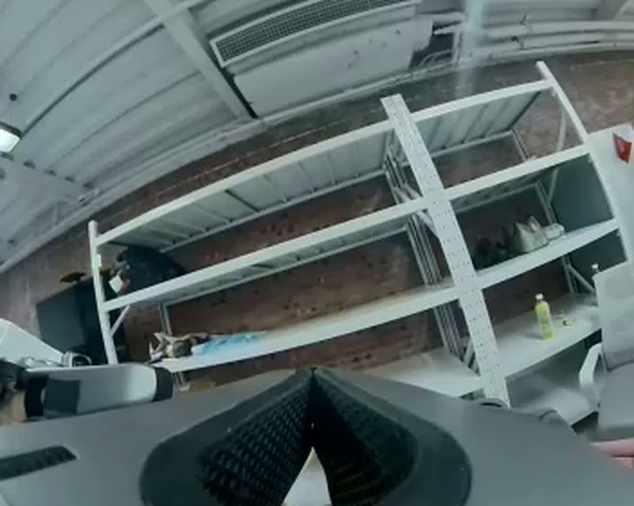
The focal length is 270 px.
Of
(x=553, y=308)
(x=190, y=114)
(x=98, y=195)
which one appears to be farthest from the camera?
(x=98, y=195)

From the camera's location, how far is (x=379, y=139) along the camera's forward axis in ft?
4.638

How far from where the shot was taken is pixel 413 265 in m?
1.803

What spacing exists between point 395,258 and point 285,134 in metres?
1.317

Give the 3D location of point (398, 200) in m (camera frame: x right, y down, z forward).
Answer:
(0.550, -0.348, 1.761)

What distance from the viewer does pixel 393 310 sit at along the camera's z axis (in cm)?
117.9

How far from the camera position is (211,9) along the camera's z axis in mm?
1259

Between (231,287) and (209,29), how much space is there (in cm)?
183.7

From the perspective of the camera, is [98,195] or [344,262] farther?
[98,195]

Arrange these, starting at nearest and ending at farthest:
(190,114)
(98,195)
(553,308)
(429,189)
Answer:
(429,189), (553,308), (190,114), (98,195)

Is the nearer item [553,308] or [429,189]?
[429,189]

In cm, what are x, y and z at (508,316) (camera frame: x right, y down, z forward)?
(134.5, 45.5, 167.1)

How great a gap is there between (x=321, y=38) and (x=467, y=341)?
2158mm

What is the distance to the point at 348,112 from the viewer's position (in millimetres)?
2020

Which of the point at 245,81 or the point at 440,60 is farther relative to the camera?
the point at 440,60

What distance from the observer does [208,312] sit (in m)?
2.042

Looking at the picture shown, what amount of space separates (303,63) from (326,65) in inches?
6.81

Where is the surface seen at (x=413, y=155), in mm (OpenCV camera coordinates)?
(463, -465, 1219)

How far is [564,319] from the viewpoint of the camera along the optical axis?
3.908ft

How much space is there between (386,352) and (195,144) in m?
2.194

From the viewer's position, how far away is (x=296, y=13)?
125.0 cm

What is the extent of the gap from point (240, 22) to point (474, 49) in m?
1.729

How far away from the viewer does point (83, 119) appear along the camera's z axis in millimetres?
1653
